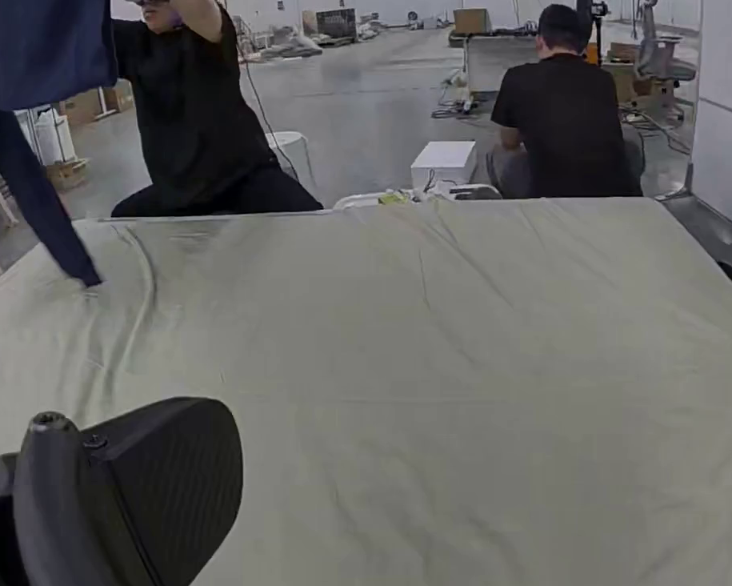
Question: By how much does the camera's distance to pixel (x=600, y=83) exceed its distance to pixel (x=170, y=317)? Measure in meters. Tell me briefly.
Answer: By about 0.32 metres.

Question: When you look at this picture and think about how far things are from the camera, which would you say is nearer, pixel (x=322, y=407) or pixel (x=414, y=231)? Tell me briefly.
Answer: Pixel (x=322, y=407).

Question: Which one is less deep in the scene, pixel (x=114, y=150) or pixel (x=496, y=16)? Tell me briefly.
Answer: Pixel (x=496, y=16), it seems.

Question: What is the distance between the camera and pixel (x=304, y=226)? Measure in meters. Tell me briefly.
Answer: Roughly 1.21 metres.

Question: What's the 3D distance pixel (x=114, y=150) to pixel (x=322, y=407)? Measure in meters. Answer in a sentence.
Answer: They're about 5.37 metres apart.

Question: Straight-line distance, pixel (x=170, y=317) to pixel (x=304, y=226)? Measure in meters. Tell me briefly.
Answer: ~0.44 metres

